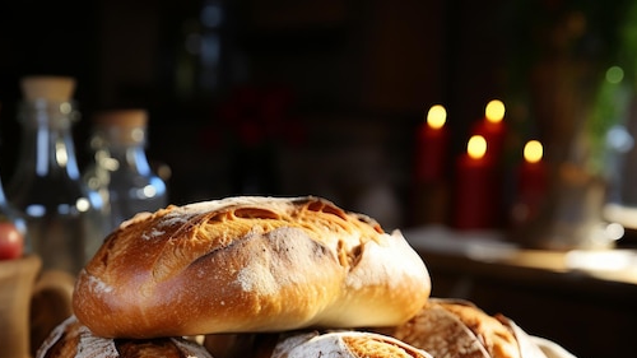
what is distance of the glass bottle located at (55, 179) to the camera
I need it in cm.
118.2 centimetres
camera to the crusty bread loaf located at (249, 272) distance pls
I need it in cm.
87.4 centimetres
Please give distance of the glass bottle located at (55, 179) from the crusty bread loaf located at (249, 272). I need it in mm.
368 millimetres
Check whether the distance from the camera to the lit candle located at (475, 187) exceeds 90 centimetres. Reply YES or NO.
YES
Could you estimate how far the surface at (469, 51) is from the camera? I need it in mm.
2244 millimetres
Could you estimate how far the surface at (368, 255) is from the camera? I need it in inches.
36.0 inches
